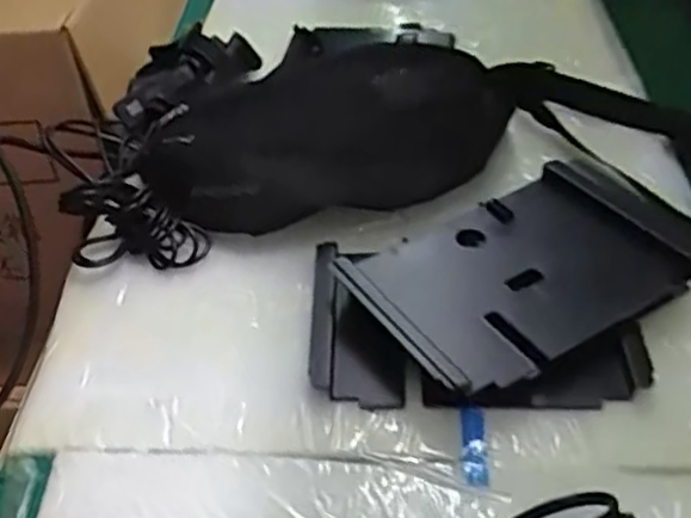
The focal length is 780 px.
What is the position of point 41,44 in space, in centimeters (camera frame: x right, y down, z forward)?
(-23.5, -16.6, 58.9)

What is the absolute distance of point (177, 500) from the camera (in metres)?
0.401

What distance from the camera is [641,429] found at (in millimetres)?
415

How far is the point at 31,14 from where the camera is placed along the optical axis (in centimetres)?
74.1

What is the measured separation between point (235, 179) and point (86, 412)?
0.187 meters

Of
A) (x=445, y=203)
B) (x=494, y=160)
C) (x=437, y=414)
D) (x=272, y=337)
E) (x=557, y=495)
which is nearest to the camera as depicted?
(x=557, y=495)

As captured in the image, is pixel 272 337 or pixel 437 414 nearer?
pixel 437 414

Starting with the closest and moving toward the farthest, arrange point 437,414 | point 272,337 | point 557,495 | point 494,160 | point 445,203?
point 557,495 → point 437,414 → point 272,337 → point 445,203 → point 494,160

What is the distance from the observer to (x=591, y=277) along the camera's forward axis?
49.0 cm

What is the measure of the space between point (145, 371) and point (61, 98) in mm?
270

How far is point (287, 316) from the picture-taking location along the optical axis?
19.54 inches

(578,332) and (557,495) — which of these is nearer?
(557,495)

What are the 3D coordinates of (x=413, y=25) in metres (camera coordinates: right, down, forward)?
(0.065, -0.226, 0.755)

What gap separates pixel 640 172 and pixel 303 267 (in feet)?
0.788

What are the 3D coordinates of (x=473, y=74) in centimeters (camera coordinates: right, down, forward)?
(10.4, -15.1, 64.1)

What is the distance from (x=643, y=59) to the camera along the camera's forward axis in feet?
2.042

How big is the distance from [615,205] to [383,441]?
21.9cm

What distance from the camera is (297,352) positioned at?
47.3 cm

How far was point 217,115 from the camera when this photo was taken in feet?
1.876

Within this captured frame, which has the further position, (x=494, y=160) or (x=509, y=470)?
(x=494, y=160)

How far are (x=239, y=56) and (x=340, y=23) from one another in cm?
9.6

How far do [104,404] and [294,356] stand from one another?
11.6cm

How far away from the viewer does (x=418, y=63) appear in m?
0.617
